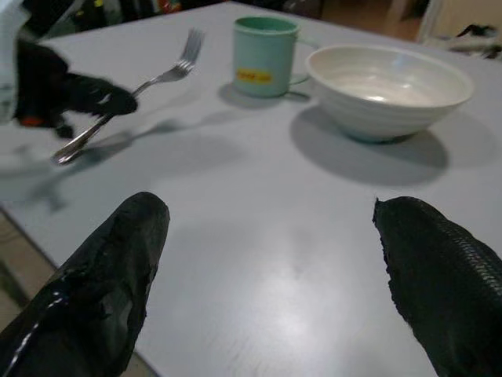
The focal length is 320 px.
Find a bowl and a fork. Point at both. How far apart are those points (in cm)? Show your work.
Bowl: at (382, 93), depth ≈ 38.0 cm
Fork: at (185, 63), depth ≈ 33.3 cm
Difference across the image ≈ 22.6 cm
Depth difference = 38.0 - 33.3 = 4.7 cm
Total distance = √(difference across the image² + depth difference²) = √(22.6² + 4.7²) = 23.1 cm
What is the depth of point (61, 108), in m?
0.264
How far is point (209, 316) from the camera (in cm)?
19.6
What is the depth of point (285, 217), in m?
0.258
